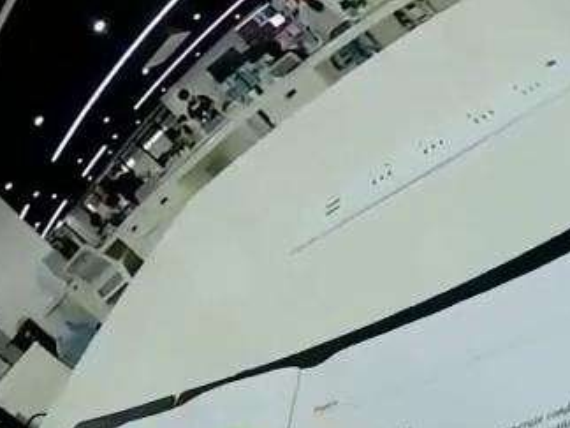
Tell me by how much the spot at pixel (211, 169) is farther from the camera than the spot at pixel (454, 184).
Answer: It's 2.67 metres farther away.
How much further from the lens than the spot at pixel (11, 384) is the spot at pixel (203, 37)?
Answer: I'd say 4.33 metres.
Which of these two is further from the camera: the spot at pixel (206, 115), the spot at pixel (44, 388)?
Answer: It would be the spot at pixel (206, 115).
